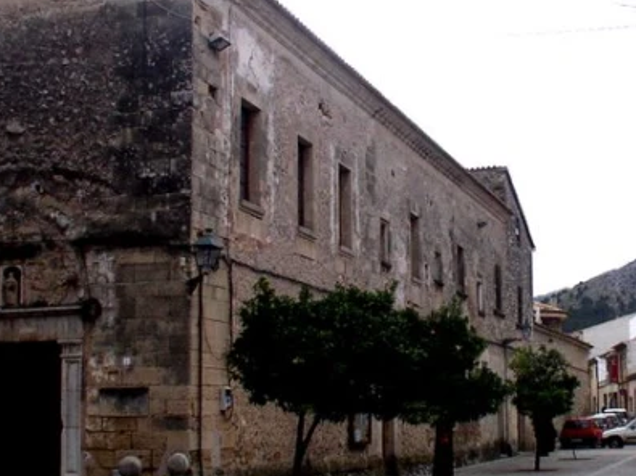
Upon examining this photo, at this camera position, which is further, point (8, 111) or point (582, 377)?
point (582, 377)

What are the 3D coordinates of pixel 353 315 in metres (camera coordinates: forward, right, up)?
(14.59, 0.41, -0.89)

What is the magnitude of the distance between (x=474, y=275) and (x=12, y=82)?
20166 millimetres

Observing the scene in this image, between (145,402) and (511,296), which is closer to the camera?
(145,402)

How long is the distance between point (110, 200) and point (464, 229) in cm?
1895

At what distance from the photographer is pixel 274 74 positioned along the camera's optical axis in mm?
20957

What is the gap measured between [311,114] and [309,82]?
0.57 metres

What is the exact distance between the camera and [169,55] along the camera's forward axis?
17.9 m

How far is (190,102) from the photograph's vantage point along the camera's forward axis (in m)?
17.6

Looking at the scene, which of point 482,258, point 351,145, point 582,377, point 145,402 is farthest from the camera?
point 582,377

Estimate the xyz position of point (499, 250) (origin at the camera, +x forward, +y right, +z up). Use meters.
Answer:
(40.83, 5.85, -0.39)

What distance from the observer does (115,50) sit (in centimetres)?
1810

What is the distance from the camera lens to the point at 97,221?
701 inches

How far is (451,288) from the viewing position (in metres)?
33.4

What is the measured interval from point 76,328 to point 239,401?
266cm

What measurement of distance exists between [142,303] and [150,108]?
2695mm

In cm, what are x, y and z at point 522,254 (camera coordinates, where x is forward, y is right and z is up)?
(4478, 721, -60)

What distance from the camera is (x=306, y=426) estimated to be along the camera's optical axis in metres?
21.7

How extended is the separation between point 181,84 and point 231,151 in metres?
1.59

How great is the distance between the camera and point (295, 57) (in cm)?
2197

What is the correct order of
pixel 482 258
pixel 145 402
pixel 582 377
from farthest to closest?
pixel 582 377 → pixel 482 258 → pixel 145 402

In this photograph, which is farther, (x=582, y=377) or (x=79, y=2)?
(x=582, y=377)

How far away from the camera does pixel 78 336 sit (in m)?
17.7
